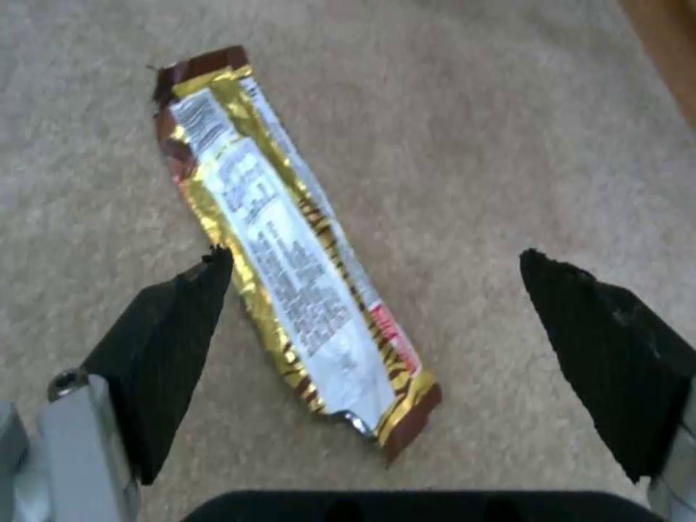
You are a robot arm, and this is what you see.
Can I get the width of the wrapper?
6.3cm.
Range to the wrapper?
18.6cm.
